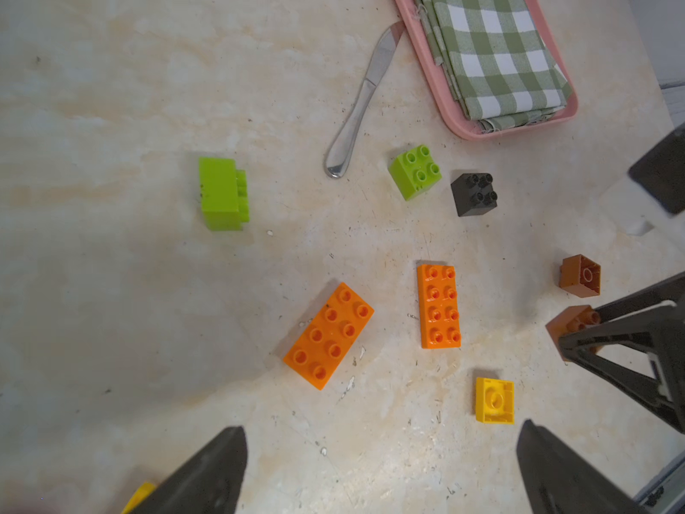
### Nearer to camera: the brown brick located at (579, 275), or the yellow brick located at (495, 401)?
the yellow brick

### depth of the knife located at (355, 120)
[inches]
9.8 in

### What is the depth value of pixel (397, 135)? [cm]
26.0 cm

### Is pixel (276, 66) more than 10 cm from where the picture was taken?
yes

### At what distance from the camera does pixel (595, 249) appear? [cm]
30.3 cm

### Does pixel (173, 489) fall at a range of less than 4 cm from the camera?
no

